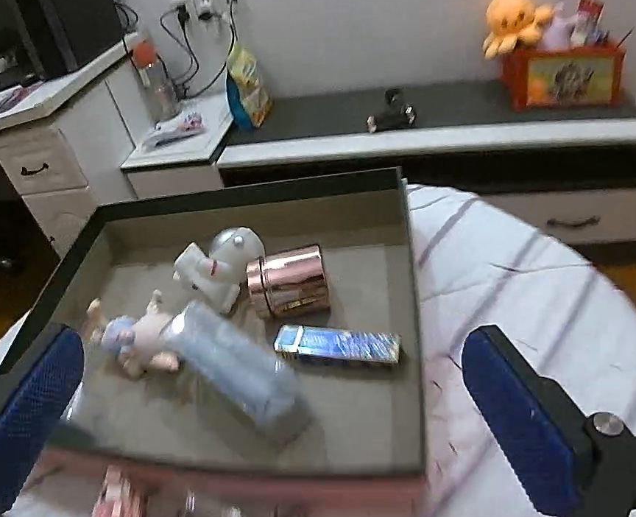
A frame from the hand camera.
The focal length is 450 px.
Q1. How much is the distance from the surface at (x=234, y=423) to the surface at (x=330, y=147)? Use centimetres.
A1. 90.6 cm

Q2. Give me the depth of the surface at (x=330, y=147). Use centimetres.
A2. 109.0 cm

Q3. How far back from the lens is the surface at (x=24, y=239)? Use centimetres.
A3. 181.9 cm

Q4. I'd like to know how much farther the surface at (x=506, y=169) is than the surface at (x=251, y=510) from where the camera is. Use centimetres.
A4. 80.2 cm

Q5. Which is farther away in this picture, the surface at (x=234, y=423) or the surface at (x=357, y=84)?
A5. the surface at (x=357, y=84)

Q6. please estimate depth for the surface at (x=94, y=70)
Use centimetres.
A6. 106.3 cm

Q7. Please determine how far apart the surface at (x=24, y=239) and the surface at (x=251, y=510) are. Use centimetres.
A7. 209.0 cm

